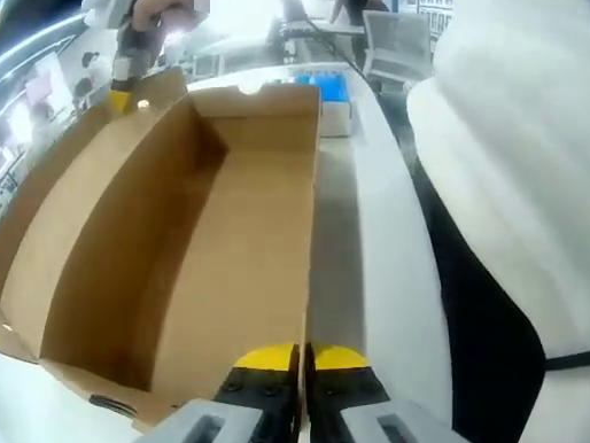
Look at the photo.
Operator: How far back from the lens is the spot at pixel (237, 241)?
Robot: 8.0 in
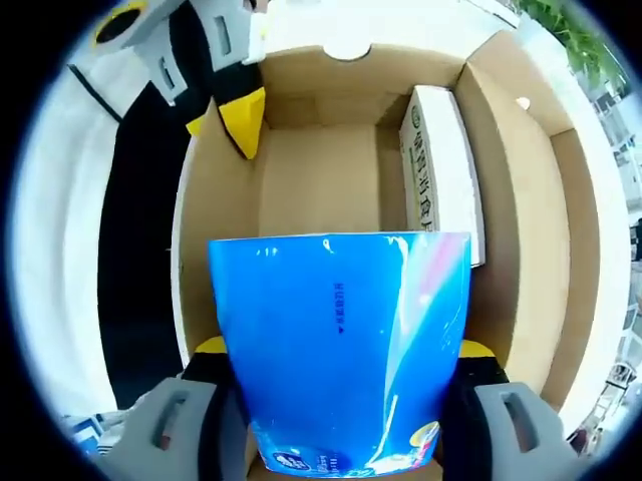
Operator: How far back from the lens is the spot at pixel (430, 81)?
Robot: 3.9 in
